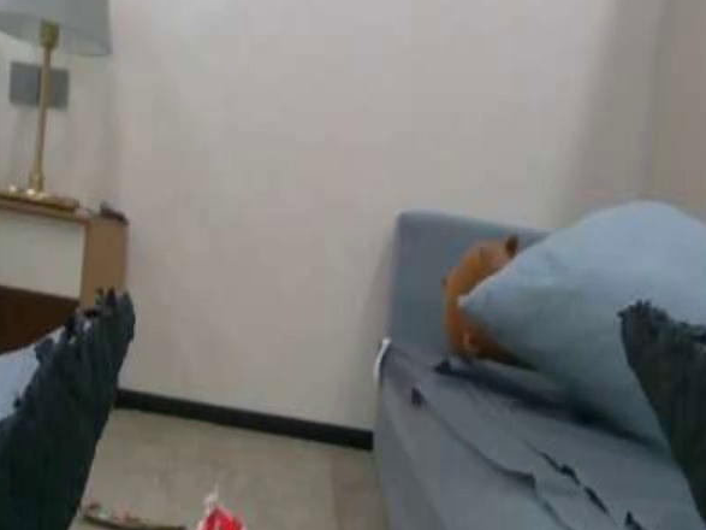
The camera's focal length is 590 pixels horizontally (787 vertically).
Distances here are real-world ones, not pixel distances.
How far apart, point to point, are the point at (635, 182) and the point at (206, 12)? Answer: 1.41 m.
Work out how far the point at (71, 64) is from the point at (415, 237). Answer: 1.14 m.
Judge whether the point at (367, 280) lies more than 0.9 m away from the camera. Return a boolean. Answer: True
Find the distance between the point at (415, 237) and the camera. Answer: 1.75 m.
Give me the direct distance from the point at (618, 251) to the point at (367, 280). Answer: 1.02 m.
Could you estimate how far the point at (635, 182) is from the camera? Answer: 1.91 m.
For this image, determine the depth of the point at (71, 64). Answer: 1.81 m.
Looking at this photo, what's the depth of the point at (618, 251)? Answer: 0.92 m.
